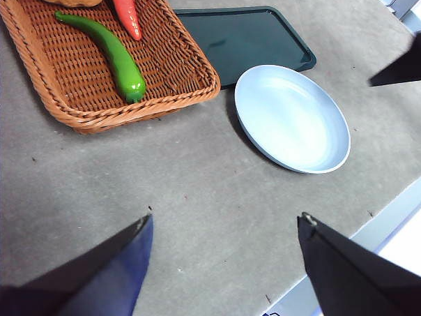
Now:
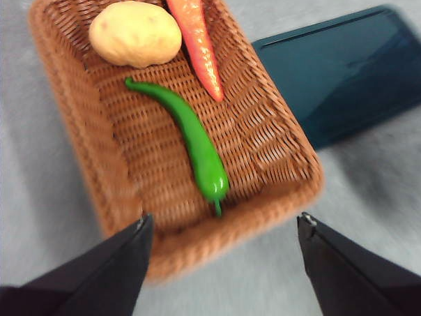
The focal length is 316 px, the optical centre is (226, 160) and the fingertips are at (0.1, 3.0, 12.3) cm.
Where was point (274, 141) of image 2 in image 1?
[182, 64]
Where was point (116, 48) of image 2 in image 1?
out of view
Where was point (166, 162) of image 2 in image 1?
[90, 75]
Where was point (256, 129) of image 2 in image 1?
[168, 58]
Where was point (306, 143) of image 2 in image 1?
[207, 62]
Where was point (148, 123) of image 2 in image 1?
[75, 47]
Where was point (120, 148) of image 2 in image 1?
[49, 60]
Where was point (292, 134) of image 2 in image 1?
[196, 56]
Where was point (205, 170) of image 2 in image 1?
[124, 73]
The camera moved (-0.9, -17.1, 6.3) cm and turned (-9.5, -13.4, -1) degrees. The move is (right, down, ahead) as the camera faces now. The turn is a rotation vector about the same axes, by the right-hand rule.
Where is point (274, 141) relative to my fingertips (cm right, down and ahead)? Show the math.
Match in image 1: (182, 64)
Lens distortion: small
Corrected for the turn = (182, 64) rotated by (9.5, 13.4, 1) degrees = (258, 3)
Parallax in y = 3 - 141 = -138 px
Pixels from centre = 3 - 160 = -157 px
Depth = (focal length · move down - pixels from centre · move ahead) / parallax = (316 · (-17.1) - (-157) · 6.3) / (-138) = (-5403.6 - (-989.1)) / (-138) = -4414.5 / (-138) = 32.0 cm
Right of the camera = (x - centre x) · depth / focal length = (274 - 226) · 32.0 / 316 = 4.9 cm
Down from the camera = (y - centre y) · depth / focal length = (141 - 160) · 32.0 / 316 = -1.9 cm
Offset = (right, down, depth) - fingertips = (4.9, -1.9, 32.0) - (0.1, 3.0, 12.3) = (4.8, -4.9, 19.7) cm
Would the fingertips close on that exact spot? no
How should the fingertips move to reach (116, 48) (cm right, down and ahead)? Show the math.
Match in image 1: out of view, so can't triangulate
Depth ≈ 31.6 cm
Right of the camera = (x - centre x) · depth / focal length = (116 - 226) · 31.6 / 316 = -11.0 cm
Down from the camera = (y - centre y) · depth / focal length = (48 - 160) · 31.6 / 316 = -11.2 cm
Offset = (right, down, depth) - fingertips = (-11.0, -11.2, 31.6) - (0.1, 3.0, 12.3) = (-11.1, -14.2, 19.3) cm
Would the fingertips close on that exact spot? no
